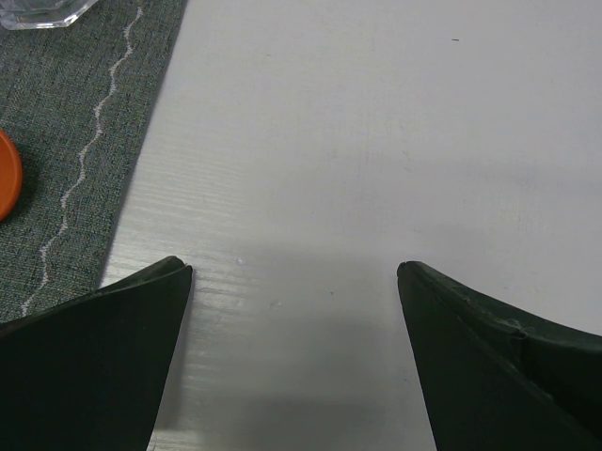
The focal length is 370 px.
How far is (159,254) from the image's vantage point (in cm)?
15.3

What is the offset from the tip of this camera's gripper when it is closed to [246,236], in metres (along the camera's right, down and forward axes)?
(-0.020, -0.013, 0.011)

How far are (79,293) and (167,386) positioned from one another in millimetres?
50

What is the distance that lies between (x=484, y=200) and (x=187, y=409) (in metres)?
0.162

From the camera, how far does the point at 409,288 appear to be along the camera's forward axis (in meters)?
0.138

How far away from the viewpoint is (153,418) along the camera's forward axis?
0.116 m

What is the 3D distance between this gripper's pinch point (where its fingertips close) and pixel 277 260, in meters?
0.012

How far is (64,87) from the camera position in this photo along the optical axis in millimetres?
168

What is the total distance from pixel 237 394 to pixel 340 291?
58 mm

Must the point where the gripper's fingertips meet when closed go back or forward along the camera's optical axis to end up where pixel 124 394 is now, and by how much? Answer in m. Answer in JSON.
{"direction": "back", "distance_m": 0.053}

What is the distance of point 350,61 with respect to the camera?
194 mm

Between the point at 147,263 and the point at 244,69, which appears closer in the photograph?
the point at 147,263

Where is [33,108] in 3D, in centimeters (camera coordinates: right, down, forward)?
(-11.9, -5.1, 16.4)

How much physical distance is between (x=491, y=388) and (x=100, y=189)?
157mm

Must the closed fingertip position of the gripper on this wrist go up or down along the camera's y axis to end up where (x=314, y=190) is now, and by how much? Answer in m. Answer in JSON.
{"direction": "up", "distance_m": 0.034}

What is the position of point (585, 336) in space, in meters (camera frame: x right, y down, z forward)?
(0.060, 0.024, 0.077)

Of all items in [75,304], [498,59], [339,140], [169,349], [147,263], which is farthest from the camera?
[498,59]

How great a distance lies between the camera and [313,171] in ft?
0.568

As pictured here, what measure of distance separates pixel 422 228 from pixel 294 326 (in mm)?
74

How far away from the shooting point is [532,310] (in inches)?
6.60

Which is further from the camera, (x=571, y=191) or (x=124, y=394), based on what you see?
(x=571, y=191)

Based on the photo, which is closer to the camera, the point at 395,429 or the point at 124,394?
the point at 124,394

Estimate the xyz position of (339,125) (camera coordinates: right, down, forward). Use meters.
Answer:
(0.020, -0.048, 0.182)

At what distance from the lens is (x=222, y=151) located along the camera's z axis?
0.558ft

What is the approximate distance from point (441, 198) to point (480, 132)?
0.046m

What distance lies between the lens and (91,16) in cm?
18.1

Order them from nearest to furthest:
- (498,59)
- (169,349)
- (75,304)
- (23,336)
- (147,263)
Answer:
(23,336) → (75,304) → (169,349) → (147,263) → (498,59)
